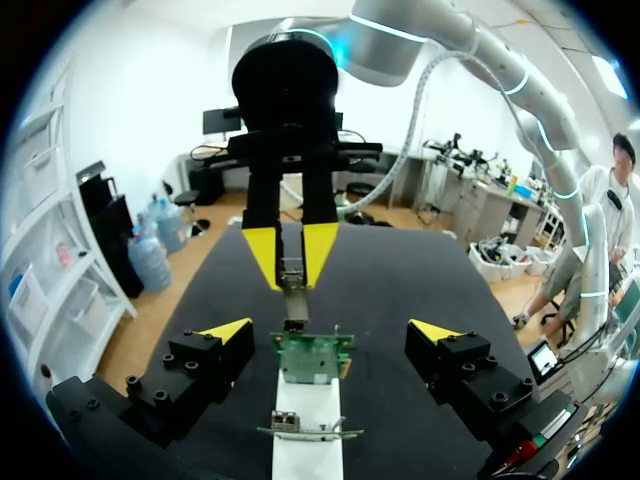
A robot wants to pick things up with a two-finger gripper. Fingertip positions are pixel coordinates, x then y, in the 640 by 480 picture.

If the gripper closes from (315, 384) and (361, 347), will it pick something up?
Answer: No

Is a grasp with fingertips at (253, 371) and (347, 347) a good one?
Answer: No

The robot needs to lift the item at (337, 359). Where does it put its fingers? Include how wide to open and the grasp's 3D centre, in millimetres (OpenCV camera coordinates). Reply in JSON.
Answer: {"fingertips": [[267, 311], [322, 287]], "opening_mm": 53, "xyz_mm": [-27, 45, 170]}

